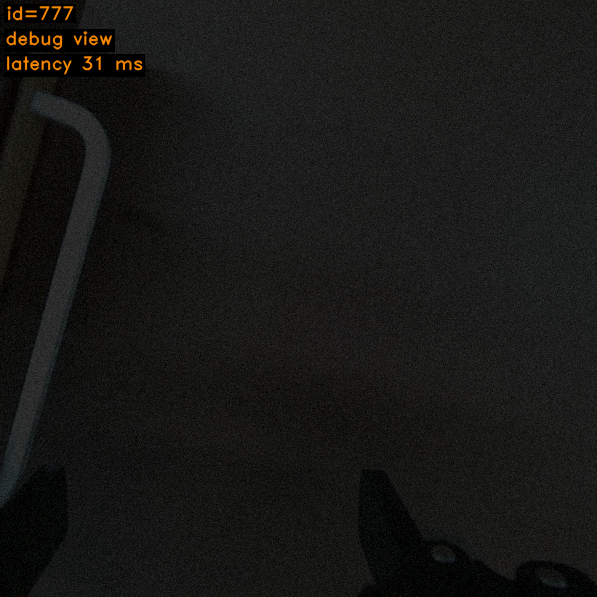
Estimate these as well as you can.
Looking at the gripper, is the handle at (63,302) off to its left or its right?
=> Left.
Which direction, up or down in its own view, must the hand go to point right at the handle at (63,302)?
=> Up.
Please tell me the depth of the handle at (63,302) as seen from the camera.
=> 20.1 centimeters.
